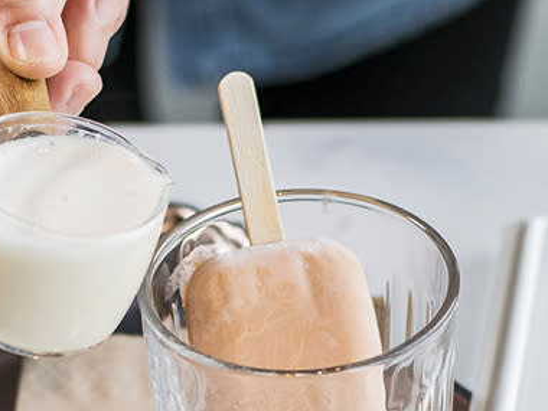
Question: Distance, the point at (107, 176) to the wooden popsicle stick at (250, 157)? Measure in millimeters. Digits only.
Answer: 40

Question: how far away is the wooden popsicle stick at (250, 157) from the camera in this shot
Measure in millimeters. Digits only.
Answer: 603

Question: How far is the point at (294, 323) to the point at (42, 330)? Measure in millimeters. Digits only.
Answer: 67

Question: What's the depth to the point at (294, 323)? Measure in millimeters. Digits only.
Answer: 585

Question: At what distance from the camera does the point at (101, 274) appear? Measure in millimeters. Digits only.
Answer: 579

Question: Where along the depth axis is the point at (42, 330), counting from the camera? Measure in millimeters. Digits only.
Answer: 594

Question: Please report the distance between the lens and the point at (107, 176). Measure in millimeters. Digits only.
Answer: 592

